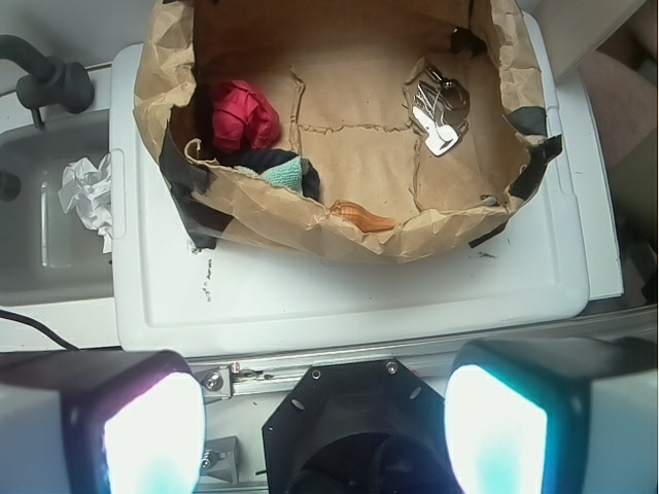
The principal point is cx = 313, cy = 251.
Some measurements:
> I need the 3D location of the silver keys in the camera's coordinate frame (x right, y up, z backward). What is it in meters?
0.112, 0.122, -0.295
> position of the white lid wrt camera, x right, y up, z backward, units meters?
0.040, -0.040, -0.285
